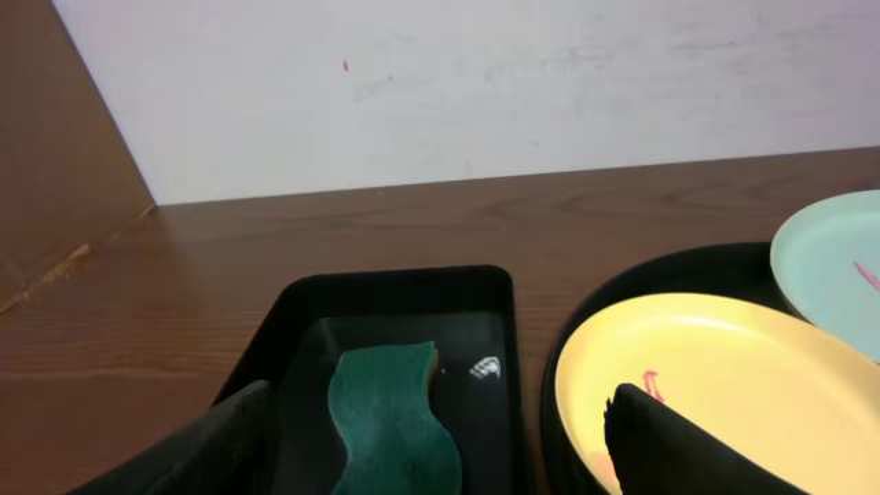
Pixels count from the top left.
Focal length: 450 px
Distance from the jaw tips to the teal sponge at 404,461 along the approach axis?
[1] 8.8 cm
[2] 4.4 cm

1

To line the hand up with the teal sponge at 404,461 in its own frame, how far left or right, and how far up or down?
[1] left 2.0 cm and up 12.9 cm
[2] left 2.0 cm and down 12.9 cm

2

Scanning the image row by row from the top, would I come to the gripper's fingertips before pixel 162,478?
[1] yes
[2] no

1

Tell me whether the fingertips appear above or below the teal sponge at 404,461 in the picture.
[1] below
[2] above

2

